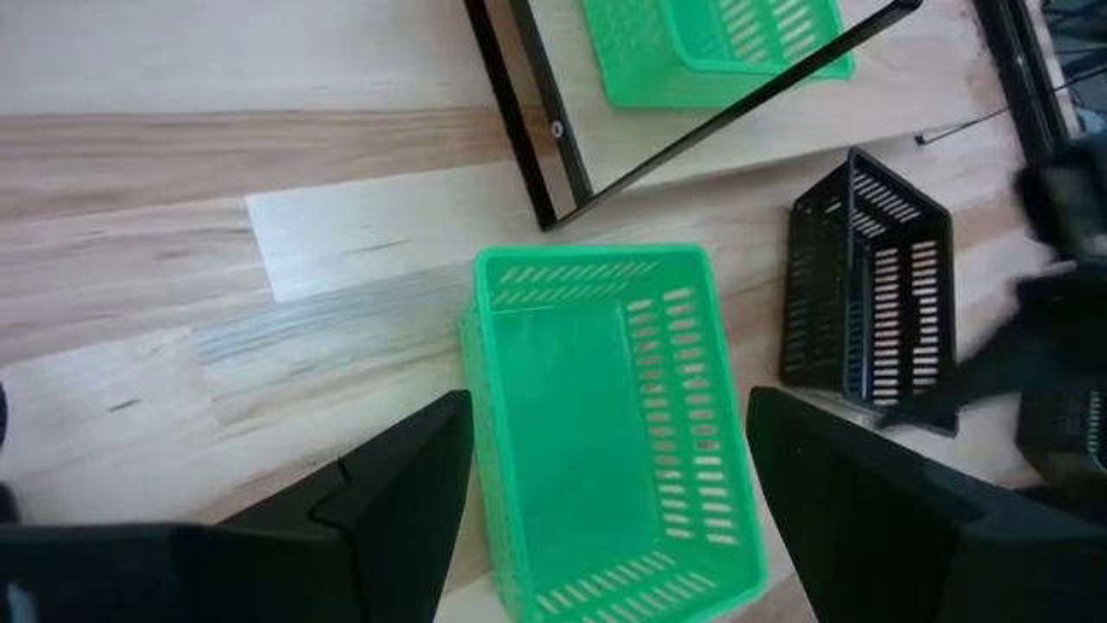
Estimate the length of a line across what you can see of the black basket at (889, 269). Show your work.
True size ≈ 10.7 cm
Opposite edges: (787, 275), (951, 285)
Size in pixels = √((951 − 787)² + (285 − 275)²) = 164 px
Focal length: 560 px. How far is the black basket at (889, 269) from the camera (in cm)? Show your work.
Depth = focal length × true size / size in pixels = 560 × 10.7 / 164 = 36.5 cm
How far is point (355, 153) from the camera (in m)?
0.240
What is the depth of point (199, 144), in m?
0.210
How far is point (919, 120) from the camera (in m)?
0.411
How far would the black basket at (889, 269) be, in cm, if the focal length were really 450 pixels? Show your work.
Depth = focal length × true size / size in pixels = 450 × 10.7 / 164 = 29.4 cm
